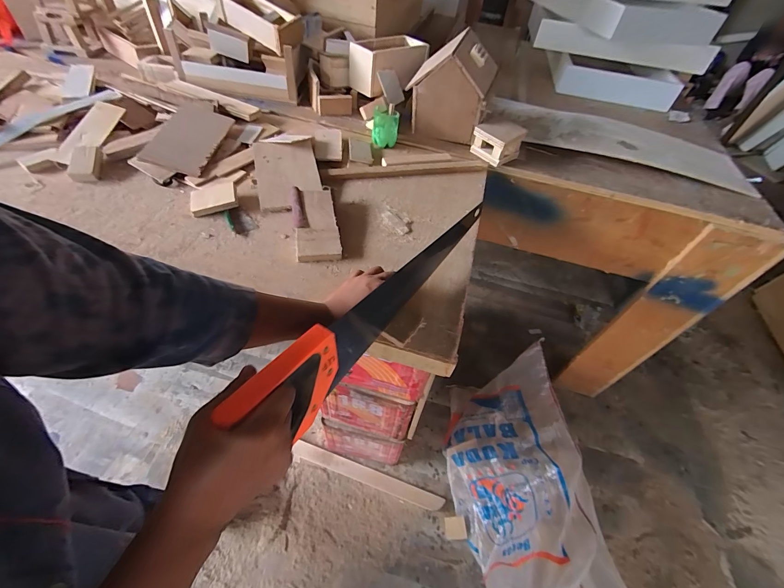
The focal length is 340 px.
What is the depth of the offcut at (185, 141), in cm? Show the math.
Endpoints: (210, 108), (164, 176)
Physical size ~ 16.8 cm
Size in pixels = sqrt((210 - 164)**2 + (176 - 108)**2) = 82 px
Depth = focal length * physical size / size in pixels = 340 * 16.8 / 82 = 69.7 cm
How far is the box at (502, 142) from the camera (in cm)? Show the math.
Endpoints: (472, 135), (526, 135)
Physical size ~ 12.3 cm
Size in pixels = 526 - 472 = 54 px
Depth = focal length * physical size / size in pixels = 340 * 12.3 / 54 = 77.4 cm
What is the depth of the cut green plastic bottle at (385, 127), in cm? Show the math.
Endpoints: (393, 106), (389, 148)
Physical size ~ 9.6 cm
Size in pixels = sqrt((393 - 389)**2 + (148 - 106)**2) = 42 px
Depth = focal length * physical size / size in pixels = 340 * 9.6 / 42 = 77.7 cm
